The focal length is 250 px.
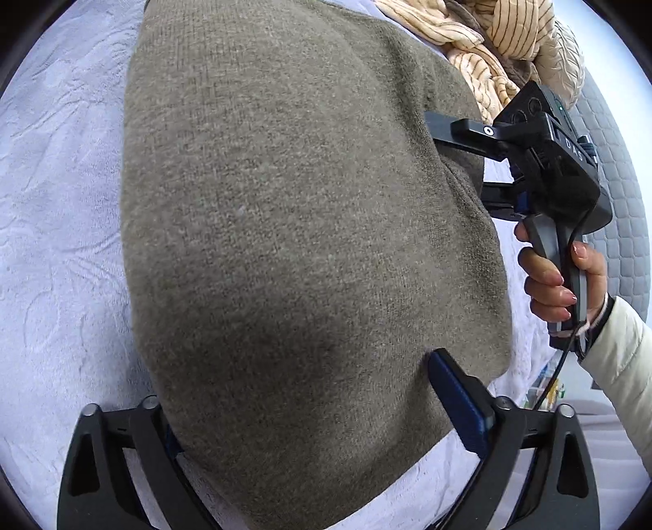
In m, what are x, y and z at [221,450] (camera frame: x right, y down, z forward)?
(-0.039, 0.062, 0.070)

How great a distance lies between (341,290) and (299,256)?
22 millimetres

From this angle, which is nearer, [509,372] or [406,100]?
[406,100]

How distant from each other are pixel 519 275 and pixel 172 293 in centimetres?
47.4

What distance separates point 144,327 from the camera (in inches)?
2.52

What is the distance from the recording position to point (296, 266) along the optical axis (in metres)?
0.085

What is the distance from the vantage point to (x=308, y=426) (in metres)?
0.090

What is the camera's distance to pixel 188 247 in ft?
0.220

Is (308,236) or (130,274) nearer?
(130,274)

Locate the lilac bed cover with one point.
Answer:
(61,245)

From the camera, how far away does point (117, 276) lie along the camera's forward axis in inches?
3.20

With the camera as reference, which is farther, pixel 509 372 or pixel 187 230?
pixel 509 372

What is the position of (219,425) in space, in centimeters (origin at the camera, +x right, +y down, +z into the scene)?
(-3.7, 5.1, 7.1)

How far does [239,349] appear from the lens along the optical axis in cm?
7.6

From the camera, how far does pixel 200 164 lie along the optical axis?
0.220ft

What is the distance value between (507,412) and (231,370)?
9.7 cm

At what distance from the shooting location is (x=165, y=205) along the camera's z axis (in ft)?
0.211

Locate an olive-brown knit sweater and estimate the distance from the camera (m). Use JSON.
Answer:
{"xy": [294, 245], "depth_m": 0.085}

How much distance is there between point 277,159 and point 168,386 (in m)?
0.086
